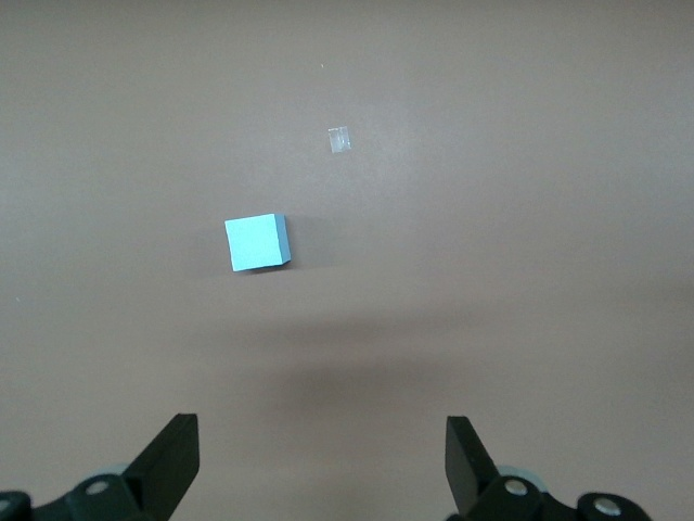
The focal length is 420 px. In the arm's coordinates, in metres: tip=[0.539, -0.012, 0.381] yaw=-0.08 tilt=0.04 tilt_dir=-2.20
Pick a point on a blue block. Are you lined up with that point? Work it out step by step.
Blue block: at (258, 240)
Going straight down, the gripper lands at: (348, 276)
Offset right in the picture ≈ -0.104 m
Offset up in the picture ≈ 0.054 m
Picture right, in the arm's axes = (cos(yaw), sin(yaw)) = (cos(-0.08), sin(-0.08)) = (0.997, -0.080)
Picture up, in the arm's axes = (-sin(yaw), cos(yaw)) = (0.080, 0.997)
Move = offset right × picture right + offset up × picture up = -0.104 × (0.997, -0.080) + 0.054 × (0.080, 0.997) = (-0.099, 0.062) m
Target = tip + move = (0.539, -0.012) + (-0.099, 0.062) = (0.440, 0.050) m
Length of the move = √((-0.099)² + 0.062²) = 0.117 m
Lined up (within 0.02 m)? 0.117 ≥ 0.02, so no
